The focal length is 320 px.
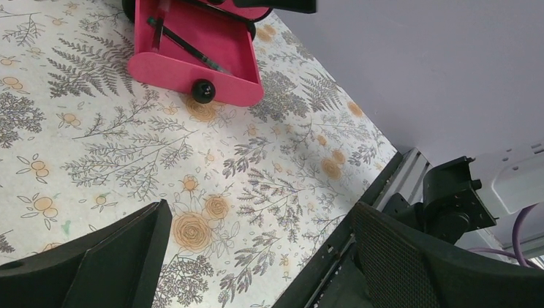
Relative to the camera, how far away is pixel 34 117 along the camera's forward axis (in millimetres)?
283

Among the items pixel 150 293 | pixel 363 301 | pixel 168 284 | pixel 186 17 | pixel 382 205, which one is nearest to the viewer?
pixel 150 293

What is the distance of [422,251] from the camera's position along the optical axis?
85 millimetres

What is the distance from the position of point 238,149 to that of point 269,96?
14.3cm

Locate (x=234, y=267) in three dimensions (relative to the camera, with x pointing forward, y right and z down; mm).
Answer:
(310, -38, 114)

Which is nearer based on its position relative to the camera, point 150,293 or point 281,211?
point 150,293

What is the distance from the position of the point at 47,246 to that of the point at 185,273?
112mm

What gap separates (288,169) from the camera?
0.439 meters

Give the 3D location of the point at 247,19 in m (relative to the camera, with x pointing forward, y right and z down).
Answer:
(0.478, -0.037, -0.202)

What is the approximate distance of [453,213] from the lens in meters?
0.365

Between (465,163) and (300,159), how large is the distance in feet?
0.690

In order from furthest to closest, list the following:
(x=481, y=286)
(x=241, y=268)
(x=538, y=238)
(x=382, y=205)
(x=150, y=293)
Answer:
(x=538, y=238) → (x=382, y=205) → (x=241, y=268) → (x=150, y=293) → (x=481, y=286)

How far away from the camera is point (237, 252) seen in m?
0.321

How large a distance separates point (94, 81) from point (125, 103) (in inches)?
1.58

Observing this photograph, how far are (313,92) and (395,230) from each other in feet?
1.709

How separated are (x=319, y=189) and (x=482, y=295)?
1.287 ft

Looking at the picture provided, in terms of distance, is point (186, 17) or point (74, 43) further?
point (186, 17)

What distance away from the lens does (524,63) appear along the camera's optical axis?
57.0 cm

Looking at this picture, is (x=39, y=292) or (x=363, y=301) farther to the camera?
(x=363, y=301)

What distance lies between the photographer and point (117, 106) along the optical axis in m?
0.341

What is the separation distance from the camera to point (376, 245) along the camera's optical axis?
0.379ft

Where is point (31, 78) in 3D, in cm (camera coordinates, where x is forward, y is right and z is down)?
(30.4, -23.8, -7.4)

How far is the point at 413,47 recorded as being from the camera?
0.652m
